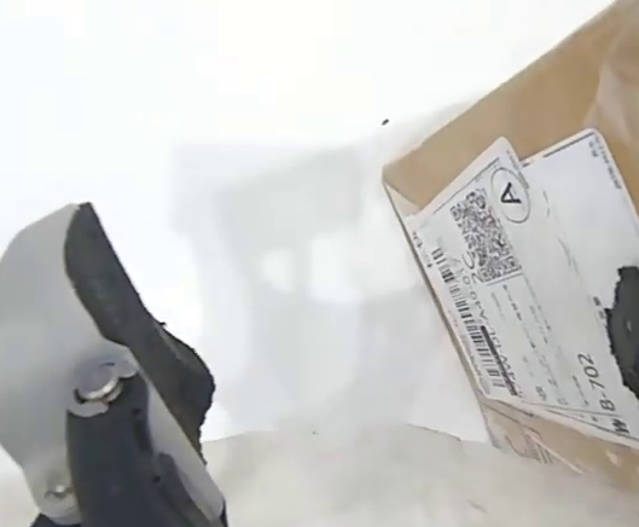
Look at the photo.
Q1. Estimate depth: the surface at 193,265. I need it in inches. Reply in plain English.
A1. The camera is 8.9in from the surface at 193,265.

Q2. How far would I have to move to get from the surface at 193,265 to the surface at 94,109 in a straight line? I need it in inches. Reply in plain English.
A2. About 2.6in, straight-line.

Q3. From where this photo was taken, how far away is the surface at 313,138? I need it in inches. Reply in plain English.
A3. I'd say 9.2in.

